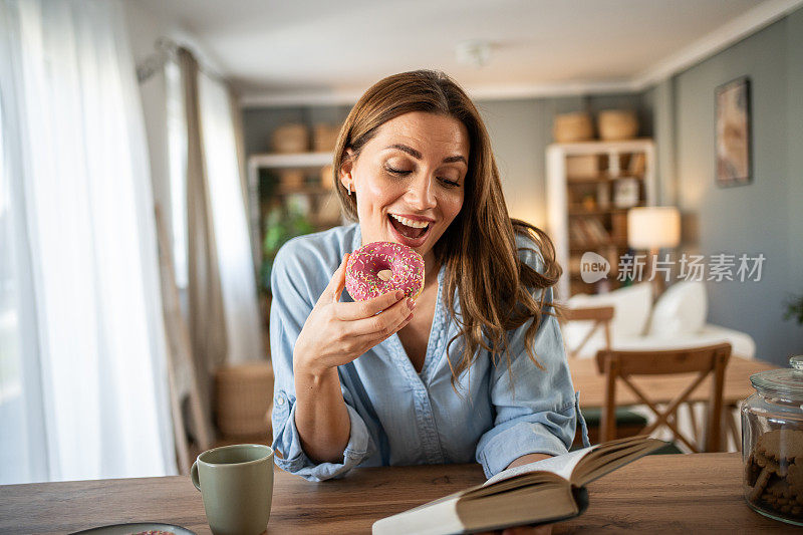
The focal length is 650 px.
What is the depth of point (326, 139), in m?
6.398
